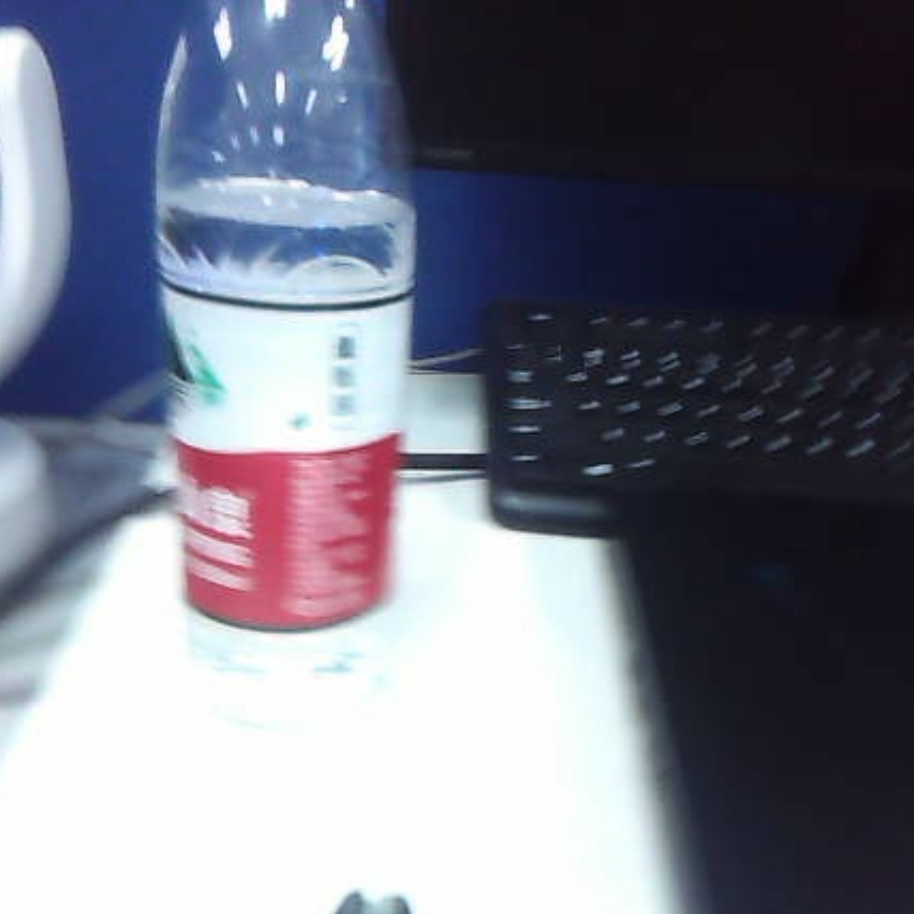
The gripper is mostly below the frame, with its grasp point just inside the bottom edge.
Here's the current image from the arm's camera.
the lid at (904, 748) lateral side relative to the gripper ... right
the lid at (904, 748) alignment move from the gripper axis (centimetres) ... right by 13 / down by 11
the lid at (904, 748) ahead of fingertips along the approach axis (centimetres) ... 15
